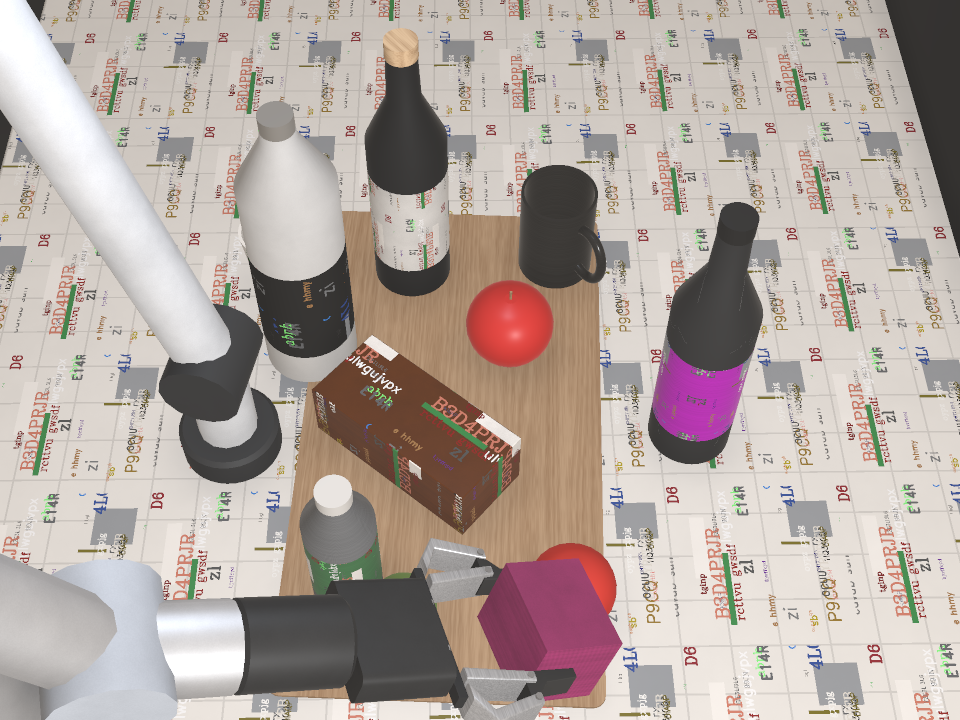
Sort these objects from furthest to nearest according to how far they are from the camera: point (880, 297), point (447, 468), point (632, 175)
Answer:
1. point (632, 175)
2. point (880, 297)
3. point (447, 468)

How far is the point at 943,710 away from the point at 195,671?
67.4 centimetres

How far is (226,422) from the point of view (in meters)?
1.18

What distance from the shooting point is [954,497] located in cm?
122.9

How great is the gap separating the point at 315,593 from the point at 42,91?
19.07 inches

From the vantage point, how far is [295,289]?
1.18m

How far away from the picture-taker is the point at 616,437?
126.5cm

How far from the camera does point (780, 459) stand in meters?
1.25

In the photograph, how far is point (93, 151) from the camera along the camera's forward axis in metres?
0.94

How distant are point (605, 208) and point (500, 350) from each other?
25.8cm

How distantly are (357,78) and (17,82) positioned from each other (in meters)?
0.70

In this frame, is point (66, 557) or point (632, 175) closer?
point (66, 557)

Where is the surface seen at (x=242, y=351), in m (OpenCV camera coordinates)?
(-0.201, -0.007, 1.136)

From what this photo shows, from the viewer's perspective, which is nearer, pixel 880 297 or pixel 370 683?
pixel 370 683

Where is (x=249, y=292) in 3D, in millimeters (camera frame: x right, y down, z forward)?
(-234, -68, 1364)

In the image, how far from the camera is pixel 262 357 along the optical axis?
1.32 metres

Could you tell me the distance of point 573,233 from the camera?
130.0 cm

